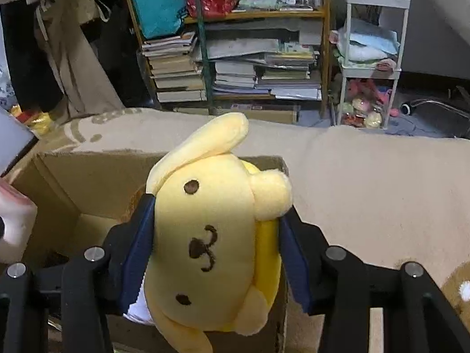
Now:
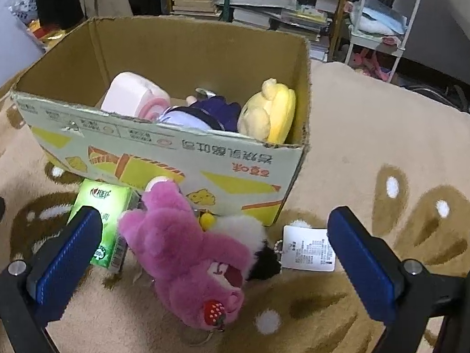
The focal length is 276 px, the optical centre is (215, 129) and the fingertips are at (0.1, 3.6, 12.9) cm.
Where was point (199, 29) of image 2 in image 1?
[148, 164]
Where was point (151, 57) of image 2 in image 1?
[110, 188]
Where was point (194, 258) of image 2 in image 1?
out of view
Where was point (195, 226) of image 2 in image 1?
out of view
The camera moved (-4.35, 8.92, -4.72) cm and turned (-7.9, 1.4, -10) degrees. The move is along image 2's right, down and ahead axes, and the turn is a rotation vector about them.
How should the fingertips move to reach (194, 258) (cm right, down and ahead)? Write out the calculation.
Same point in image 1: out of view, so can't triangulate
Depth ≈ 16.6 cm
Right of the camera ≈ -1.4 cm
Down from the camera ≈ 8.4 cm
Offset = (right, down, depth) − fingertips = (-1.4, 8.4, 16.6) − (0.1, 3.6, 12.9) = (-1.5, 4.8, 3.7) cm
Between the fingers? no
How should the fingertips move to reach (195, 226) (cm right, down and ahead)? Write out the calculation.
Same point in image 1: out of view, so can't triangulate
Depth ≈ 17.6 cm
Right of the camera ≈ -1.3 cm
Down from the camera ≈ 6.5 cm
Offset = (right, down, depth) − fingertips = (-1.3, 6.5, 17.6) − (0.1, 3.6, 12.9) = (-1.4, 2.9, 4.7) cm
Between the fingers? no
